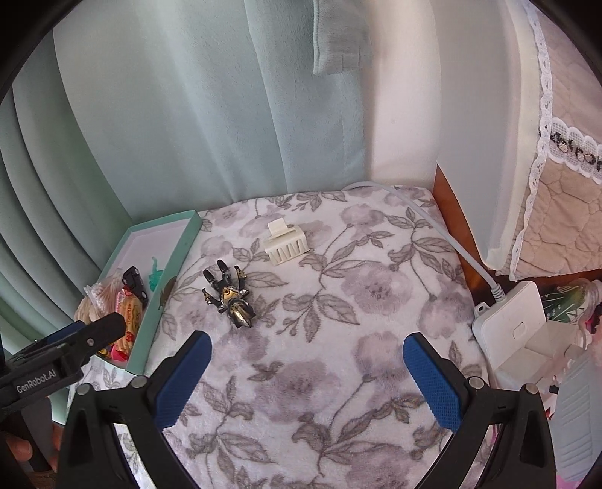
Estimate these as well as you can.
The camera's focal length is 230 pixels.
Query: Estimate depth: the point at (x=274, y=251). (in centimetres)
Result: 27.4 cm
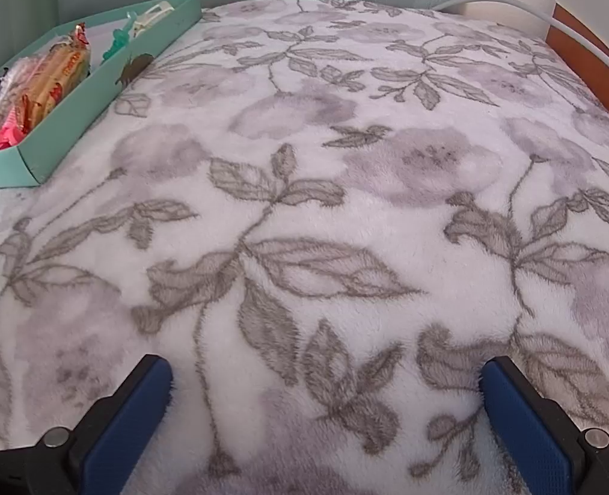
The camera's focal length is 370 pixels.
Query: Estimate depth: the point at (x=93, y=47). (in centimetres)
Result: 32.9 cm
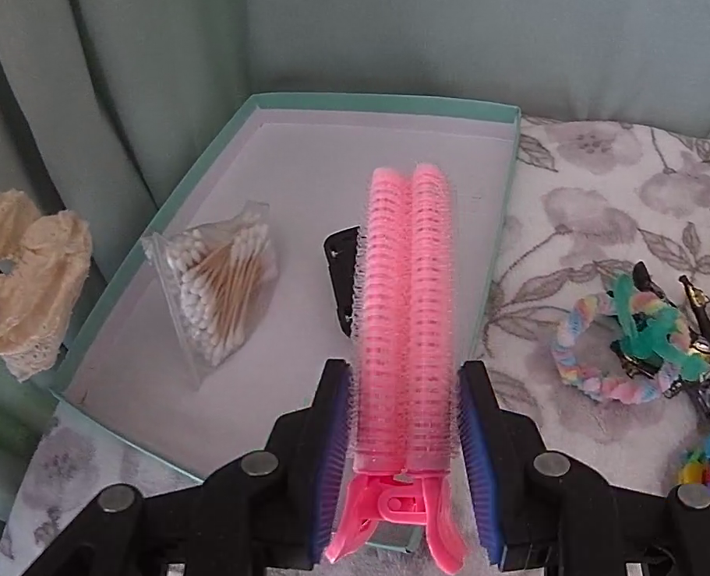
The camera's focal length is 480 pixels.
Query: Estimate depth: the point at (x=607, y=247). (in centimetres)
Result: 26.6 cm
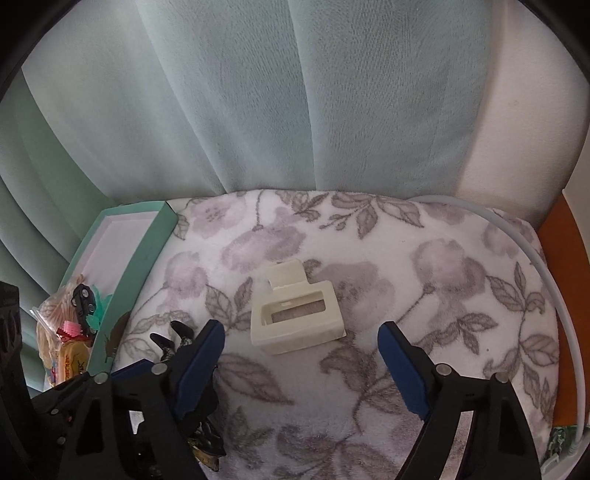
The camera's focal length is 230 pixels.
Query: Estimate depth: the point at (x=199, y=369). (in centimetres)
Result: 7.9 cm
